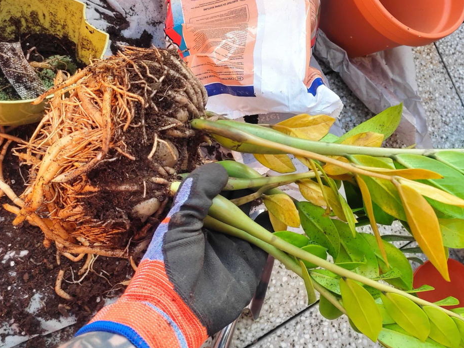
> Along the viewing direction, how far away is the green plant stem near column 273, row 253? Report lengths in millimetres.
about 378 mm
> Along the viewing direction, how far away is the green plastic bowl? Report lengths in millimetres.
about 529 mm
> Along the viewing direction, how far away is the plant root ball? Report lengths in millimetres.
about 367 mm
> Along the viewing direction, how far away is point column 205, row 68? Report lengths in millimetres.
about 528 mm
> Along the viewing direction, how far away is point column 121, row 186? Report lengths in millimetres.
about 370 mm
> Along the viewing direction, how far away is point column 116, row 244? Report lengths in millimetres.
about 406 mm
> what is distance between the plant root ball near column 110, row 148 and the green plastic bowl near column 7, row 19
Report lengths in millimetres.
about 268 mm
